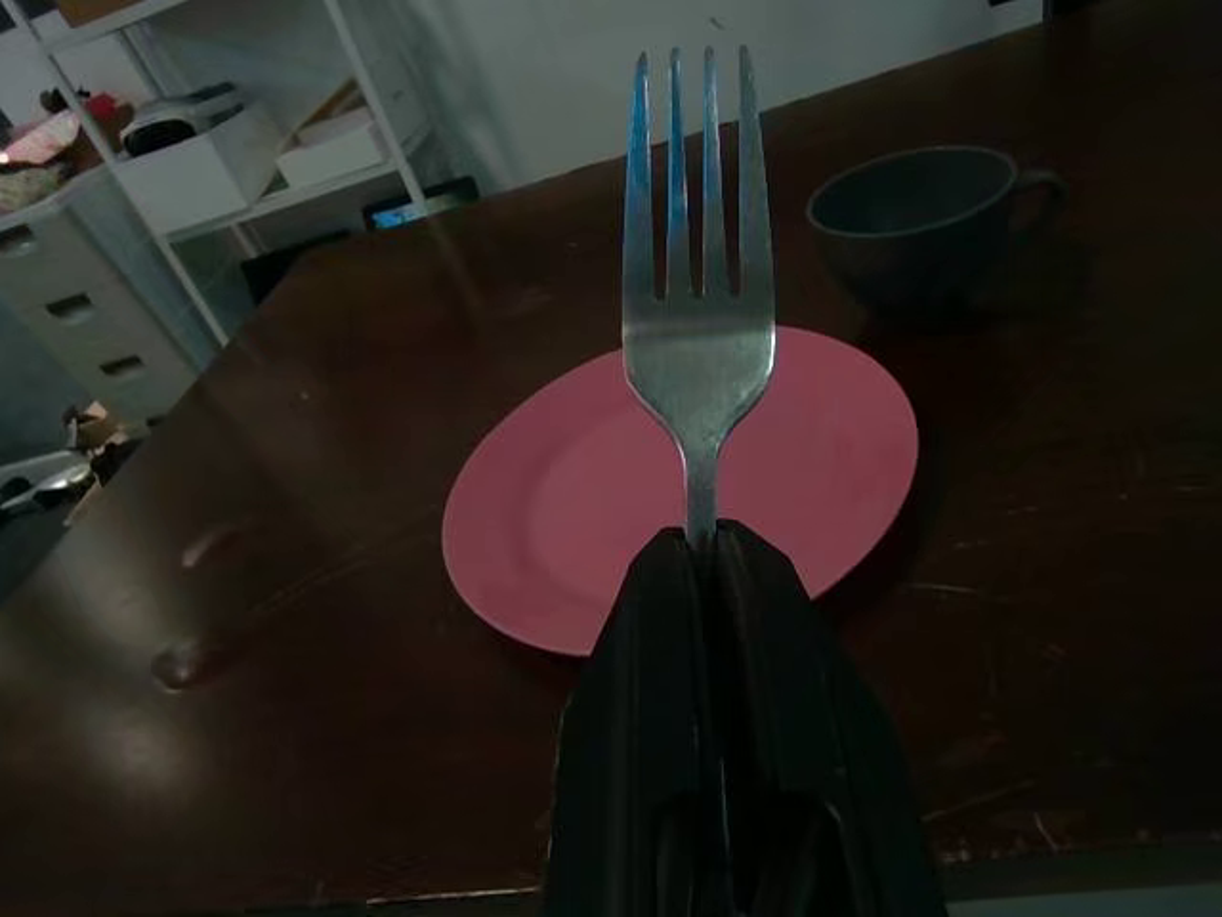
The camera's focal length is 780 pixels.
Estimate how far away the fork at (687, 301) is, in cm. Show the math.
Real size: about 2.4 cm
Edge pixels: (623, 301), (774, 301)
Size in the image = 774 - 623 = 151 px
Distance = focal length * real size / size in the image = 780 * 2.4 / 151 = 12.4 cm
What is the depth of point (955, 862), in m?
0.187
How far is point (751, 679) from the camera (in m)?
0.073
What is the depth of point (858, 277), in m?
0.349
